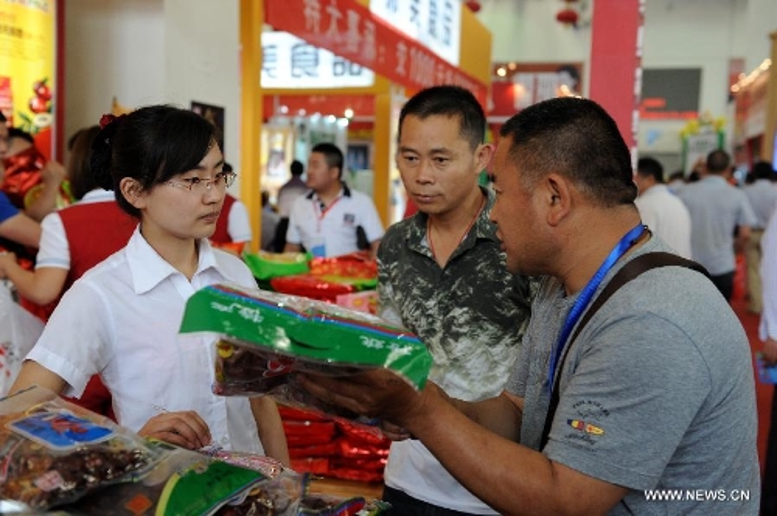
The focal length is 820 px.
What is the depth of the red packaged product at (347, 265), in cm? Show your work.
Edge pixels: (309, 265), (377, 265)
Actual size ≈ 31.5 cm
Apparent size = 377 - 309 = 68 px
Distance = focal length * actual size / apparent size = 820 * 31.5 / 68 = 379.9 cm
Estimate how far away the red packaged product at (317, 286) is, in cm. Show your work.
Edge pixels: (272, 278), (349, 293)
Actual size ≈ 33.8 cm
Apparent size = sqrt((349 - 272)^2 + (293 - 278)^2) = 78 px
Distance = focal length * actual size / apparent size = 820 * 33.8 / 78 = 355.3 cm
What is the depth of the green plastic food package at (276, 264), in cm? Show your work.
Edge pixels: (243, 259), (310, 259)
Actual size ≈ 29.6 cm
Apparent size = 310 - 243 = 67 px
Distance = focal length * actual size / apparent size = 820 * 29.6 / 67 = 362.3 cm
